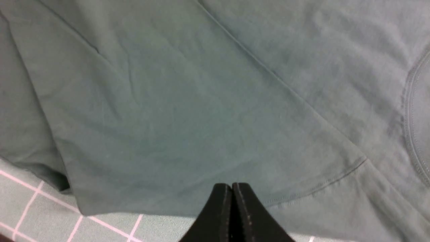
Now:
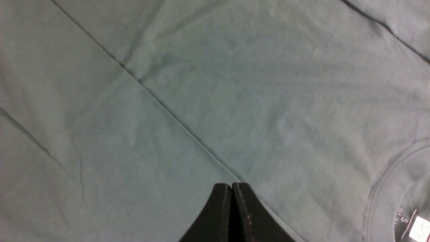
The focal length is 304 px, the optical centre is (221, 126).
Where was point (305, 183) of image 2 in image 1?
[343, 70]
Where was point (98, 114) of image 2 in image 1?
[142, 14]
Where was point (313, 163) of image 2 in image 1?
[350, 51]
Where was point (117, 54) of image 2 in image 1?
out of view
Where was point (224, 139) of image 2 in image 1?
[263, 33]
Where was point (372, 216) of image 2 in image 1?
[411, 99]
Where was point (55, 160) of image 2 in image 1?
[104, 58]
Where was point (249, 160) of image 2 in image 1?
[288, 51]
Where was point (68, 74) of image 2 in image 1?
out of view
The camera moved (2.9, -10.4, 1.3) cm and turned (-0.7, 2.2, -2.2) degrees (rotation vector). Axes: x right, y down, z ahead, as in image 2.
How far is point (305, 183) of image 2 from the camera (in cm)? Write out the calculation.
In image 1: (343, 70)
Lens distortion: small
Without the rotation = (343, 70) rotated by (0.7, -2.2, 2.2) degrees = (332, 71)
Parallax in y = 71 - 183 = -112 px
Pixels from centre = 71 - 126 = -55 px
Depth = (focal length * move down - pixels from centre * move ahead) / parallax = (304 * (-10.4) - (-55) * 1.3) / (-112) = (-3161.6 - (-71.5)) / (-112) = -3090.1 / (-112) = 27.6 cm
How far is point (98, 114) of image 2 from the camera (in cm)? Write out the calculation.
In image 1: (142, 14)
Lens distortion: small
Without the rotation = (142, 14) rotated by (0.7, -2.2, 2.2) degrees = (134, 5)
Parallax in y = 5 - 114 = -109 px
Pixels from centre = 5 - 126 = -121 px
Depth = (focal length * move down - pixels from centre * move ahead) / parallax = (304 * (-10.4) - (-121) * 1.3) / (-109) = (-3161.6 - (-157.3)) / (-109) = -3004.3 / (-109) = 27.6 cm
